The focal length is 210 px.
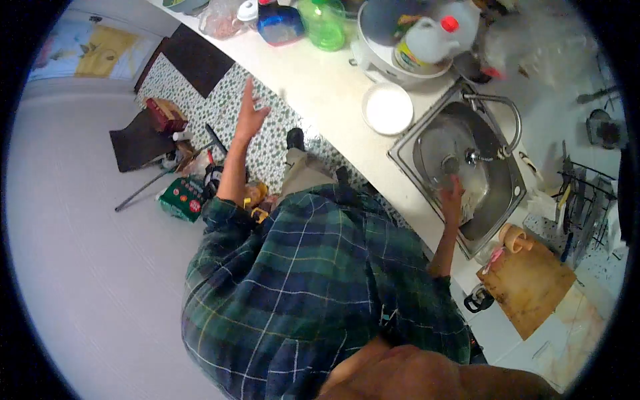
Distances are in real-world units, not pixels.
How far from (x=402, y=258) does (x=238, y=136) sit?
1.247ft

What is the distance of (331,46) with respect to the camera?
0.477 metres

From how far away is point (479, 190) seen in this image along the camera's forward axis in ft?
2.359

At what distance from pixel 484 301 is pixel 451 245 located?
19.92 inches

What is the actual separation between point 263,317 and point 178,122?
1541 millimetres

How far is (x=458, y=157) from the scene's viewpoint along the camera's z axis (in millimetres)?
712

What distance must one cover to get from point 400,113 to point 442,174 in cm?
42.3

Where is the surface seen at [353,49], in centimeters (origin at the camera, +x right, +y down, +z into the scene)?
(8.5, -38.2, 43.7)

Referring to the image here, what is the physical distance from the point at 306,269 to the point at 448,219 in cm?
43.4

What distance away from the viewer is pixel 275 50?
512 mm

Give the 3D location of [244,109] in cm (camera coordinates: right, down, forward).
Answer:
(-16.3, -18.1, 39.0)

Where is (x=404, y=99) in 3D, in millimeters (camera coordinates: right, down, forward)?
(218, -250, 466)

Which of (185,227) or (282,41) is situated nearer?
(282,41)

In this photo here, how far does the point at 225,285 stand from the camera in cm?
19.2

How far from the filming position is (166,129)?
104.8 centimetres

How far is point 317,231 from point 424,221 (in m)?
0.469

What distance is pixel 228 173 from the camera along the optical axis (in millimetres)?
384

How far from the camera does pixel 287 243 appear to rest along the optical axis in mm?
267

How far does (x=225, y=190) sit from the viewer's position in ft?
1.258
